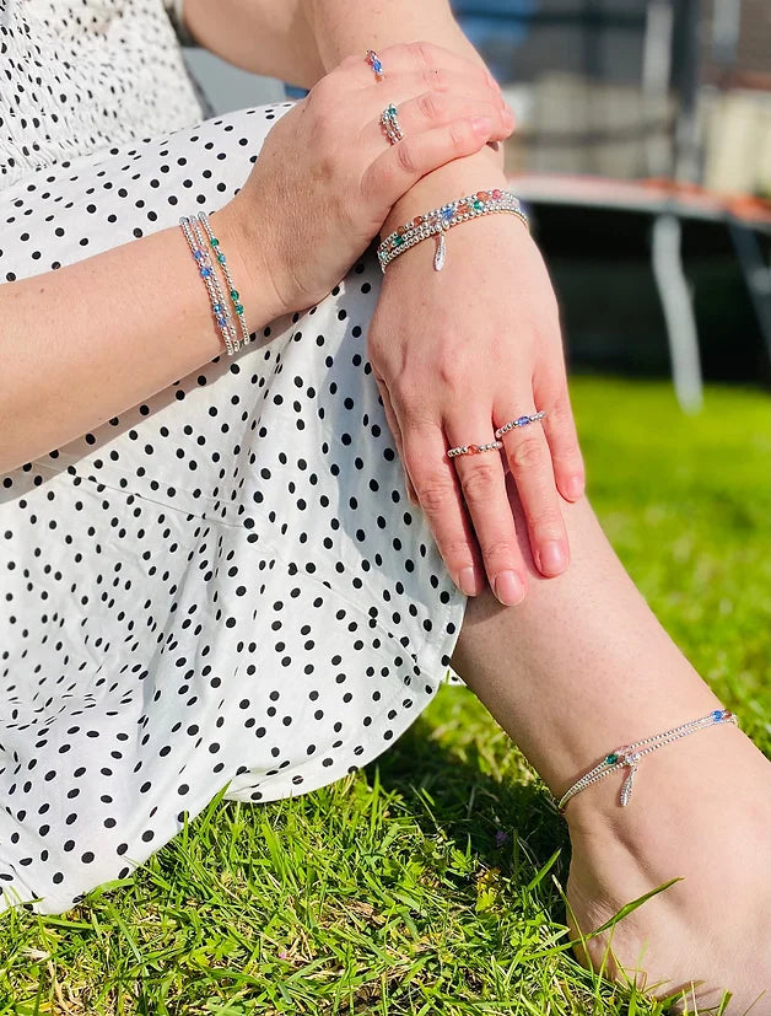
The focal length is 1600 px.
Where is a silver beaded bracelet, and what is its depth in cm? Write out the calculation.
Location: (635, 754)
Endpoints: (557, 801), (728, 709)
Apparent span = sqrt((728 - 557)**2 + (801 - 709)**2) = 194 px
Real span ~ 7.7 cm
Depth = focal length * real span / apparent span = 1600 * 7.7 / 194 = 63.5 cm
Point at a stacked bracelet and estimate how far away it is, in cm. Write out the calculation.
Location: (447, 222)
Endpoints: (377, 253), (515, 195)
Apparent span = sqrt((515 - 377)**2 + (253 - 195)**2) = 150 px
Real span ~ 6.1 cm
Depth = focal length * real span / apparent span = 1600 * 6.1 / 150 = 65.1 cm
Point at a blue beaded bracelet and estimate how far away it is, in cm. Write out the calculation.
Location: (210, 283)
Endpoints: (185, 215), (236, 351)
Apparent span = sqrt((236 - 185)**2 + (351 - 215)**2) = 145 px
Real span ~ 6.0 cm
Depth = focal length * real span / apparent span = 1600 * 6.0 / 145 = 66.2 cm
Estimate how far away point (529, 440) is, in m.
0.641
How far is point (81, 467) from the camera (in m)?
0.729
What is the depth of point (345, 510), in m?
0.677
